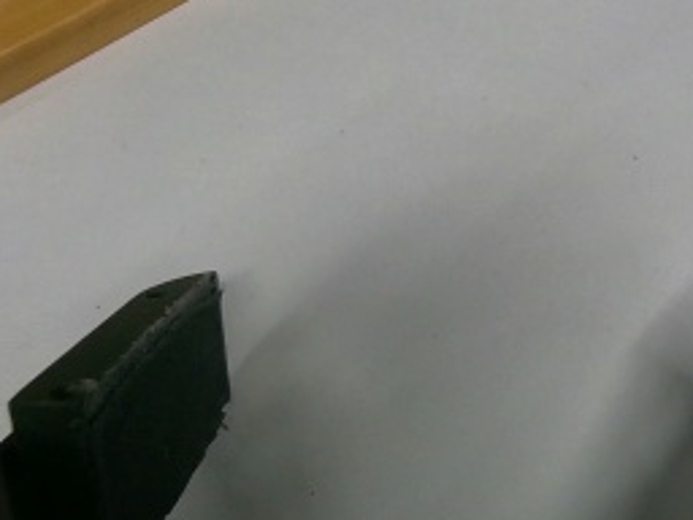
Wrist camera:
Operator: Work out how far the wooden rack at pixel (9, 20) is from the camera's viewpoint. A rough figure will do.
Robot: Roughly 0.14 m.
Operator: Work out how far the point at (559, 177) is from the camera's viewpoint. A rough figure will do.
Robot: Roughly 0.12 m.
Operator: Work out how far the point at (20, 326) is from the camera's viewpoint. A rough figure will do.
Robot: Roughly 0.12 m.
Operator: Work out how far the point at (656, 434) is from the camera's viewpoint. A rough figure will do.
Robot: Roughly 0.10 m.
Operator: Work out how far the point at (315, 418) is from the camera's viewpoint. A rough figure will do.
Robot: Roughly 0.10 m.
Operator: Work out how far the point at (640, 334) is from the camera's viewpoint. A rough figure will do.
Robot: Roughly 0.10 m.
